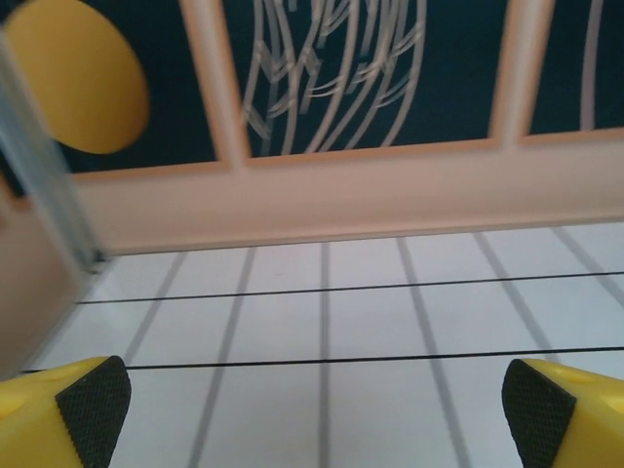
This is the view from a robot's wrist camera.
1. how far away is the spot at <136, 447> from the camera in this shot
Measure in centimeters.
30.5 cm.
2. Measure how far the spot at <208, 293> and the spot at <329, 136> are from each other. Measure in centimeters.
24.4 cm.
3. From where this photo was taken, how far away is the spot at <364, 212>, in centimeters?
53.9 cm.
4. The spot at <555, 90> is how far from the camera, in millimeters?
446 mm.
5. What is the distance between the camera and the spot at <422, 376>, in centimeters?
33.3 cm.
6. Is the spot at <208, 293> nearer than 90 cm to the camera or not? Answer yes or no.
Yes.
